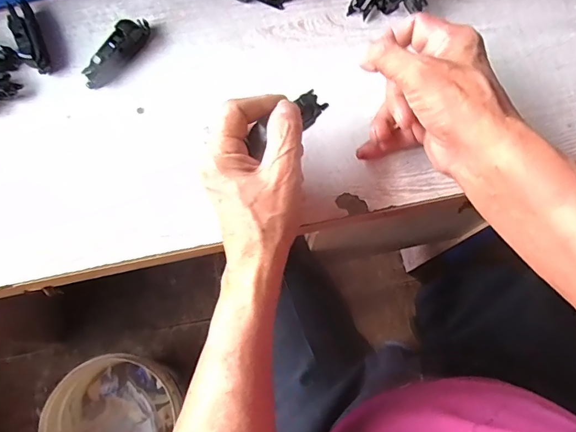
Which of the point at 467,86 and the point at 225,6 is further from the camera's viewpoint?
the point at 225,6

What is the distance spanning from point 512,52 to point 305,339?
14.55 inches

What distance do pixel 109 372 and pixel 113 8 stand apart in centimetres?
78.4

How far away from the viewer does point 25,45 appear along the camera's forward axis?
38.2cm

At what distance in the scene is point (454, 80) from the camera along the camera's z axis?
284mm

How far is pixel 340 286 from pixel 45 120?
790 mm

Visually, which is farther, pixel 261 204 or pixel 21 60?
pixel 21 60

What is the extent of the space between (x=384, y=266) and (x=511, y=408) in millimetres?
815

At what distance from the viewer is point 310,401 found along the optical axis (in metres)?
0.457

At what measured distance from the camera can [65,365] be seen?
3.409 ft

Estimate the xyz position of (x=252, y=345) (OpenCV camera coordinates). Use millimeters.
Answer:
(-25, 90, 289)

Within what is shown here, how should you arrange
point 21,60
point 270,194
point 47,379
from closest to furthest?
point 270,194 → point 21,60 → point 47,379

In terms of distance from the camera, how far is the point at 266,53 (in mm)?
411

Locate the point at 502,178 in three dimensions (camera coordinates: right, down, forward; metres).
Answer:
(0.138, -0.024, 0.282)

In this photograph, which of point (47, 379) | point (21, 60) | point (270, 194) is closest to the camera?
point (270, 194)

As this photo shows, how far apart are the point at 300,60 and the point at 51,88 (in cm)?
23.5

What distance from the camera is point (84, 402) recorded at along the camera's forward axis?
2.937 ft

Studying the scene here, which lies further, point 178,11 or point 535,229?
point 178,11

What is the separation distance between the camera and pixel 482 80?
11.13 inches

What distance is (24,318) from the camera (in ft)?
2.795

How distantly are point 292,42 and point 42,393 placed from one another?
1055mm

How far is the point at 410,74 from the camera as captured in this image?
29.5 cm

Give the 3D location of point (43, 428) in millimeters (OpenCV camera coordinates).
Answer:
(-479, 416, 783)
